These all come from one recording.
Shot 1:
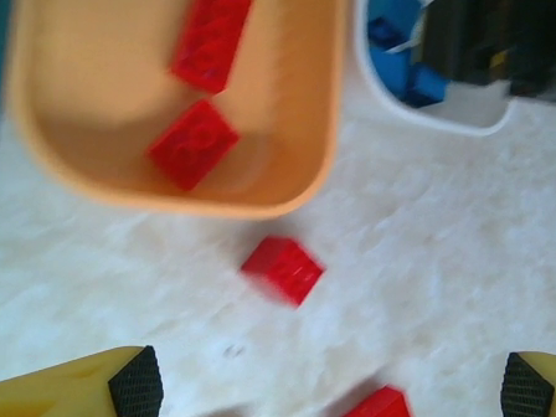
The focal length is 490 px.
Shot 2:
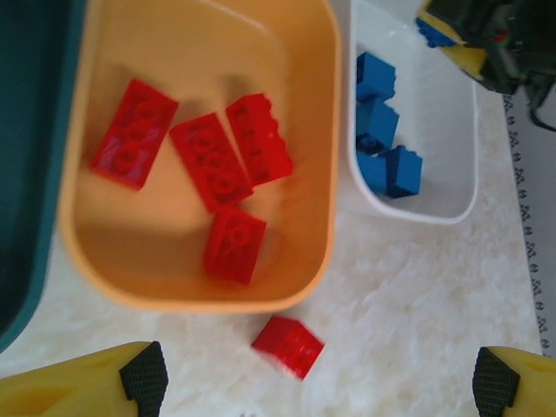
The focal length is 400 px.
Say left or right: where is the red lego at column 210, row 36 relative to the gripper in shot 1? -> Left.
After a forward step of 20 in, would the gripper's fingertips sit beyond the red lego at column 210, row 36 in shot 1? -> Yes.
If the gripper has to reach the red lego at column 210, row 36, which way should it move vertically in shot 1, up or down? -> Up.
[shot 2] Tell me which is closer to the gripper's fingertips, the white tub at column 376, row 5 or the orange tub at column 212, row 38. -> The orange tub.
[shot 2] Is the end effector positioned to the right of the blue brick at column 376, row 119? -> No.
